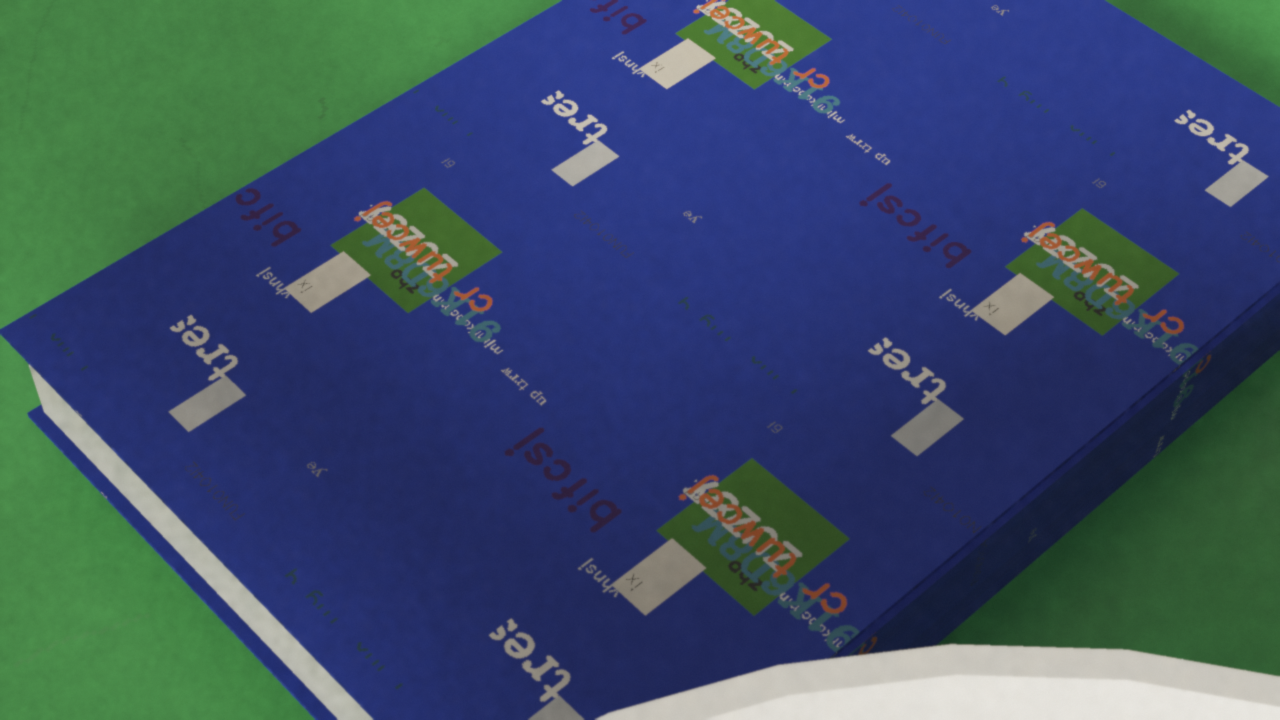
Input: From this vantage point, how far off is the point at (1154, 639)?
Output: roughly 29.0 centimeters
Input: I'd like the distance from the camera to the point at (77, 476).
Output: roughly 30.7 centimeters
Input: Find the distance between the point at (898, 227) and the camera.
Output: roughly 31.3 centimeters
Input: Check: the point at (998, 263) nearer than 40 centimeters to camera?
Output: yep
Input: From where this photo was taken, how far away is the point at (1272, 342)?
Output: roughly 31.9 centimeters
Input: What's the distance to the point at (224, 434) from the camera position?
Output: roughly 28.7 centimeters
Input: Less than 20 centimeters from the camera: is that where the point at (1130, 383) is?
Output: nope
